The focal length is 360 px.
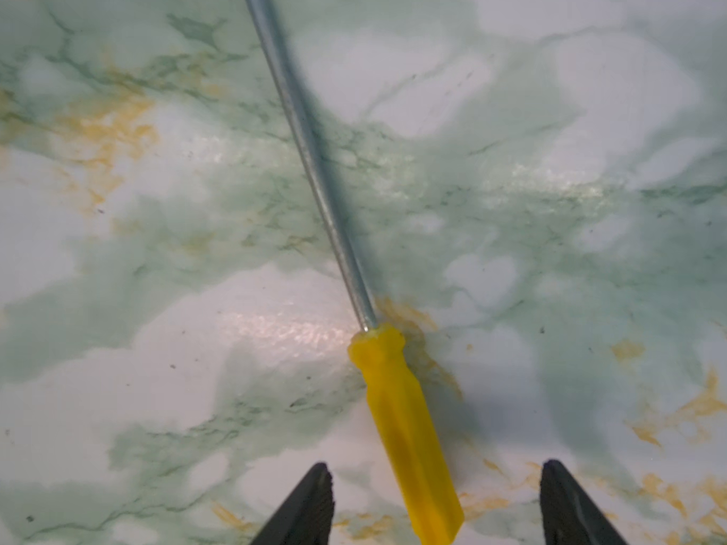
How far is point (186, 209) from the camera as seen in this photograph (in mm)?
115

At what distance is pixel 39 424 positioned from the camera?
0.146 metres

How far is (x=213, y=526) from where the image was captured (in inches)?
5.67

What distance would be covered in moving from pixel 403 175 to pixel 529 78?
40mm

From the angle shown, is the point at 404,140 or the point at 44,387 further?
the point at 44,387

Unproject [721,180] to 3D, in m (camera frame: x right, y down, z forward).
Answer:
(0.097, -0.024, 0.084)

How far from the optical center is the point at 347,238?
106mm

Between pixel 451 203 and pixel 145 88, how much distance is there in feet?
0.293

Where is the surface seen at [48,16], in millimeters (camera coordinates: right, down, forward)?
(-82, -63, 109)

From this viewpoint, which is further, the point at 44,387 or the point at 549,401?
the point at 44,387

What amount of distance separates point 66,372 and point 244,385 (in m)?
0.062

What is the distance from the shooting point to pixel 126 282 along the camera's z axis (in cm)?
12.4

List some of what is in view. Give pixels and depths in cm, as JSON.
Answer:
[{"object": "screwdriver", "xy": [345, 255], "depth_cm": 10.5}]

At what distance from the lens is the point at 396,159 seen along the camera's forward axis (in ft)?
0.325

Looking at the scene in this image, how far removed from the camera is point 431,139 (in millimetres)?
96

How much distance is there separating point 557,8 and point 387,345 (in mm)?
93

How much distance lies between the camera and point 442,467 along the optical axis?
0.338ft
